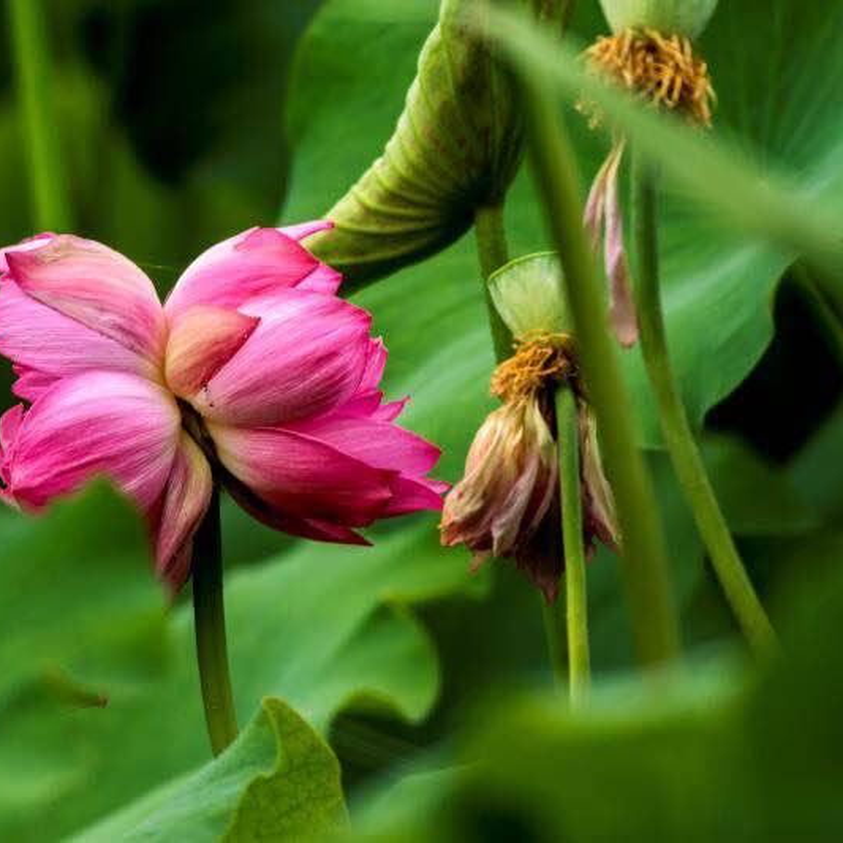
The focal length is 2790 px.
Q: What's the distance to the pink lotus flower seen at <196, 388> from the camera position?
A: About 111.7 cm.
Q: is the out-of-focus leaf seen at <255, 774> further away than 200 cm from cam
Answer yes or no.
A: No.
Q: What depth would a depth sensor at the camera report for the pink petal seen at <90, 438>?
A: About 109.2 cm.
